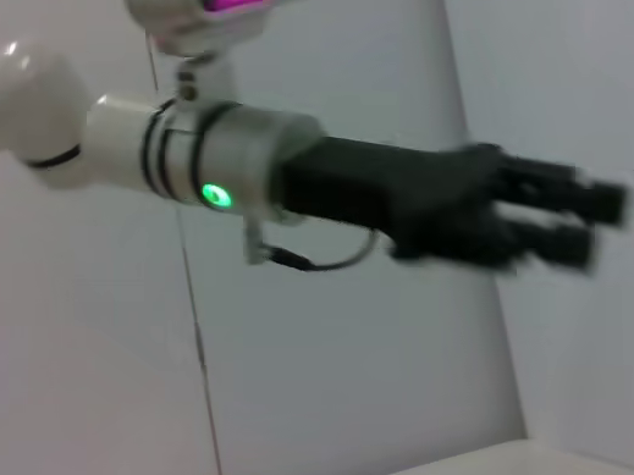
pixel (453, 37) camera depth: 88 cm.
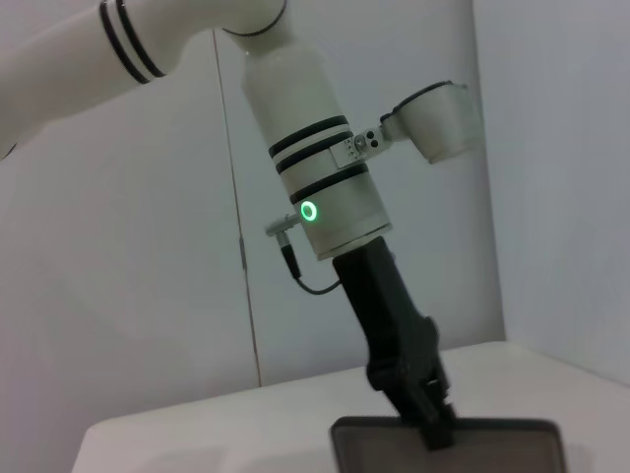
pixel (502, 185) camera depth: 83 cm.
